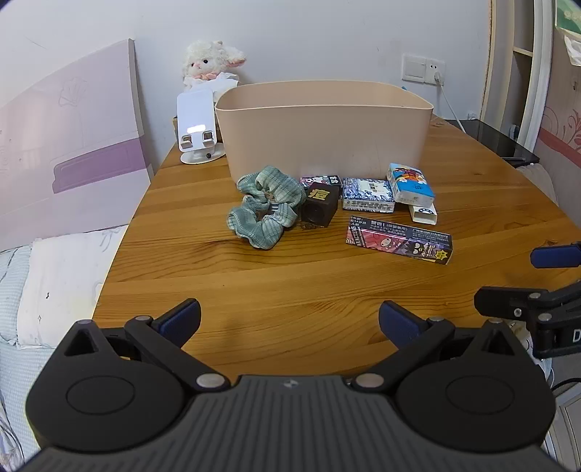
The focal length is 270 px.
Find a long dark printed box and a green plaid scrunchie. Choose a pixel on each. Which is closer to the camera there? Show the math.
Long dark printed box: at (399, 240), depth ≈ 25.6 cm
Green plaid scrunchie: at (267, 205), depth ≈ 29.8 cm
Compare the depths: 25.6 < 29.8
Closer: long dark printed box
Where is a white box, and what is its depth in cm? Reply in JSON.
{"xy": [423, 213], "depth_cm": 29.9}
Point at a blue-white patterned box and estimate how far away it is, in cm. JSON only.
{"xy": [368, 194], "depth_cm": 31.8}
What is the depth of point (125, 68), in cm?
52.0
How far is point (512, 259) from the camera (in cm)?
25.1
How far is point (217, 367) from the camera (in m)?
0.187
